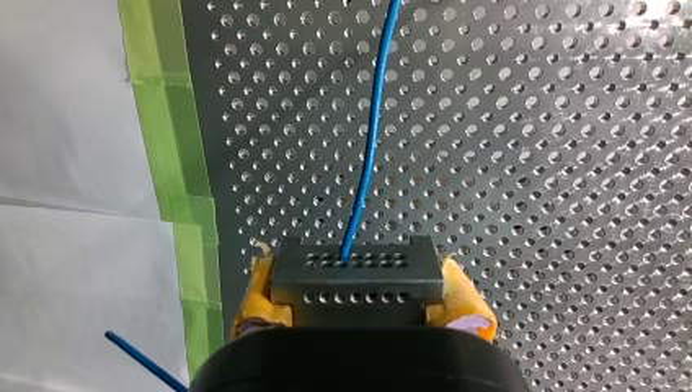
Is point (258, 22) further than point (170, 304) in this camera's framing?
No

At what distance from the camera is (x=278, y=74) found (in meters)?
0.37

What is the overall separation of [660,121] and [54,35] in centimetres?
45.6

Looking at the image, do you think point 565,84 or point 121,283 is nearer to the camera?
point 565,84

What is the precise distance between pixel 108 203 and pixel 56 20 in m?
0.15

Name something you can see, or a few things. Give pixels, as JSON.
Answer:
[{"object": "grey connector", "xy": [358, 278]}, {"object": "blue cable", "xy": [371, 139]}]

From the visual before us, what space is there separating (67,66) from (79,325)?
275 mm

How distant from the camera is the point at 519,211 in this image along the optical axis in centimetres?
38.4

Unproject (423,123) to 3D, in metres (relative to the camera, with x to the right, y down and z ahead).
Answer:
(0.057, -0.065, 0.369)

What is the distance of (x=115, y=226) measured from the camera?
1.480 feet

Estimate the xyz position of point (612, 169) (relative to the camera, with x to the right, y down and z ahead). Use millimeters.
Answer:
(194, -30, 361)

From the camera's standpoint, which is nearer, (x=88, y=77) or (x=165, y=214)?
(x=88, y=77)

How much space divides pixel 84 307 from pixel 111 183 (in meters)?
0.16

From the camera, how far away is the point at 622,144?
13.90 inches

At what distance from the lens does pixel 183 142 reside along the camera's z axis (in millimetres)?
405

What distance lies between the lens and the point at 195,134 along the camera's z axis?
15.75 inches

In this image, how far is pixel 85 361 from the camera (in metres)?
0.54

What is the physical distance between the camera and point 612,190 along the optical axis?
36.7cm
